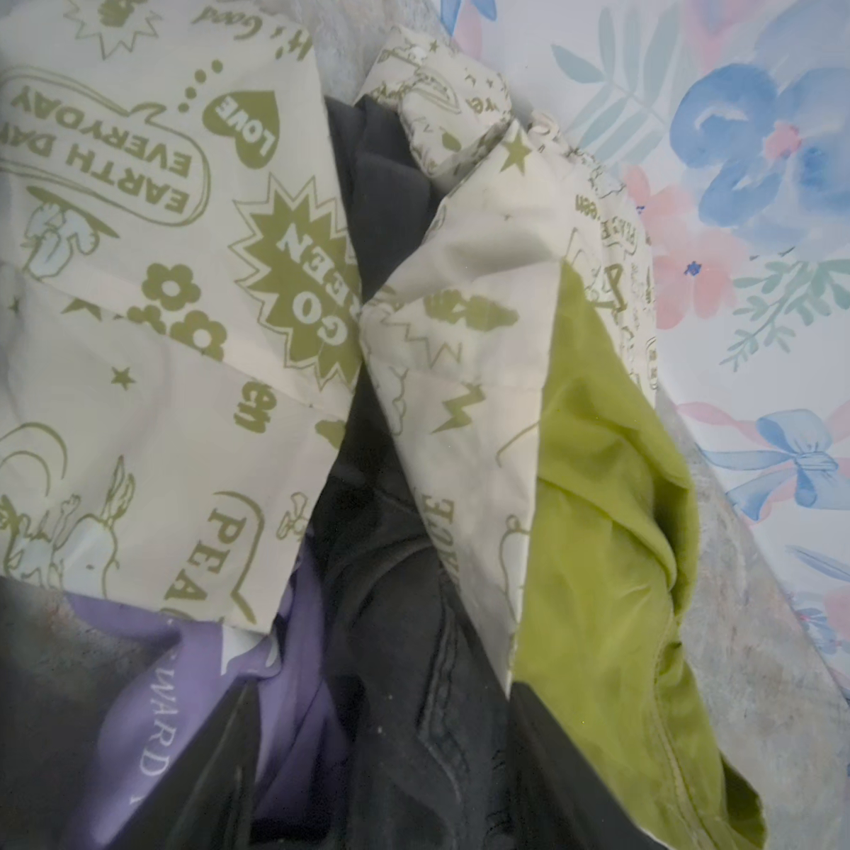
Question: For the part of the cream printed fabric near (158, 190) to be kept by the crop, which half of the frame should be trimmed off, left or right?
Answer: right

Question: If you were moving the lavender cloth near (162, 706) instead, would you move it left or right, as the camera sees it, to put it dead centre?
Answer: right

